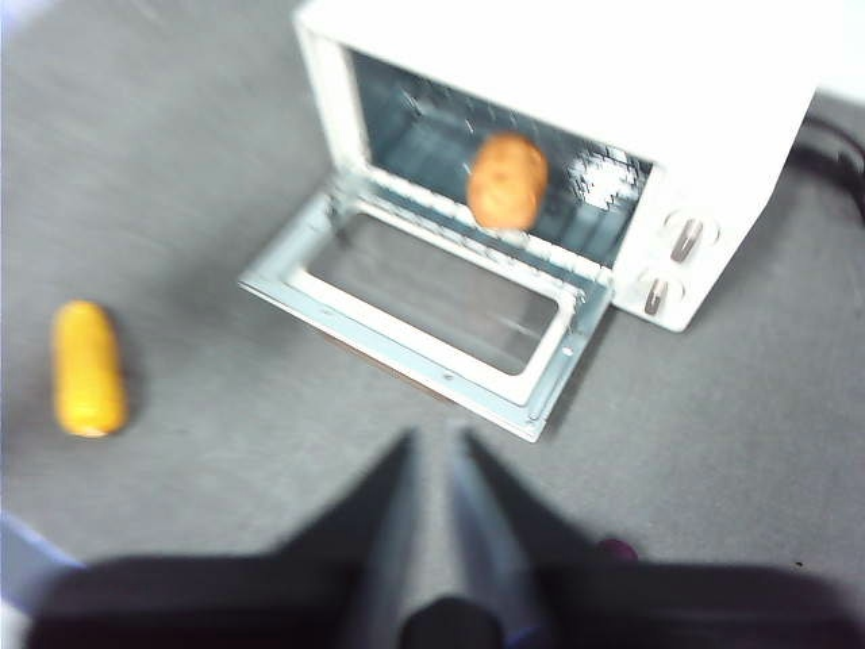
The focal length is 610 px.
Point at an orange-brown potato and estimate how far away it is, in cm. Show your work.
Pixel: (506, 188)
Opposite edges: (495, 228), (519, 135)
Size in the image = sqrt((519 - 495)^2 + (228 - 135)^2) = 96 px
Real size ≈ 7.6 cm
Depth = focal length * real size / size in the image = 610 * 7.6 / 96 = 48.3 cm
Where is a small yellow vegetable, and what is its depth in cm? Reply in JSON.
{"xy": [88, 379], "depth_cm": 50.9}
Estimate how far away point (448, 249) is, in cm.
58.7
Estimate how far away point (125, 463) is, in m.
0.51
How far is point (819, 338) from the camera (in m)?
0.55
